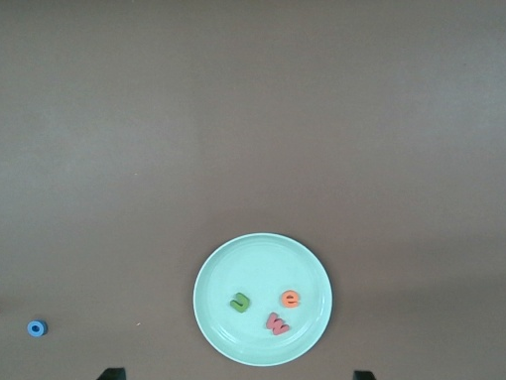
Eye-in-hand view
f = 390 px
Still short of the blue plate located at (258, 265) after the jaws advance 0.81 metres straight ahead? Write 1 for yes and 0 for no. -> 0
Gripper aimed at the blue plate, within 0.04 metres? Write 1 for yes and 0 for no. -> 1
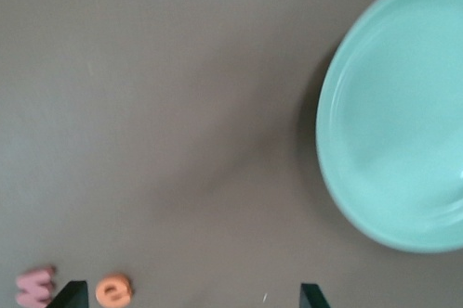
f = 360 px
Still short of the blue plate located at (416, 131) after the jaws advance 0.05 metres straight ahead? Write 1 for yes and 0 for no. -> 1
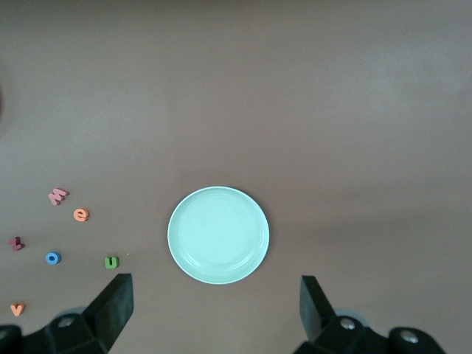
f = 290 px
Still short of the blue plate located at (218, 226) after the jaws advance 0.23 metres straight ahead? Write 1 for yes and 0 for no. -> 1
